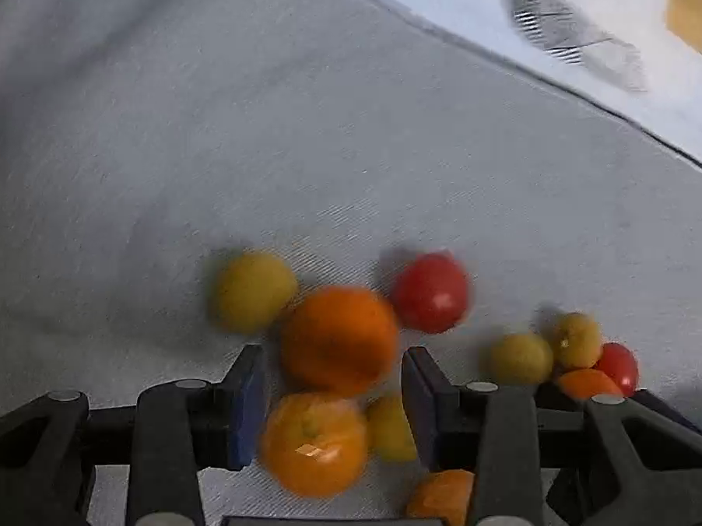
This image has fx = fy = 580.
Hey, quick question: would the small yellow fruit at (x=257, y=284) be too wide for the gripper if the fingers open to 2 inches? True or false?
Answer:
False.
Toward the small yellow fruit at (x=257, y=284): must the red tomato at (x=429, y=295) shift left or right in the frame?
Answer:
left
